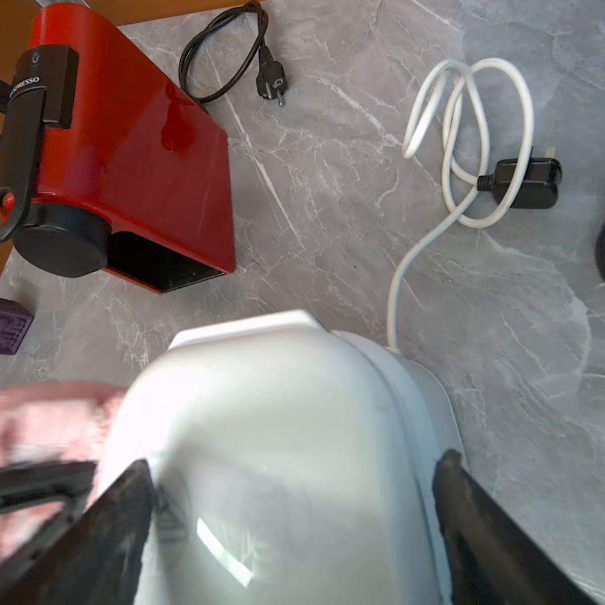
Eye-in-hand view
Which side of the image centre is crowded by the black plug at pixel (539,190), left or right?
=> right
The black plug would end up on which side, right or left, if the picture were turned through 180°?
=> left
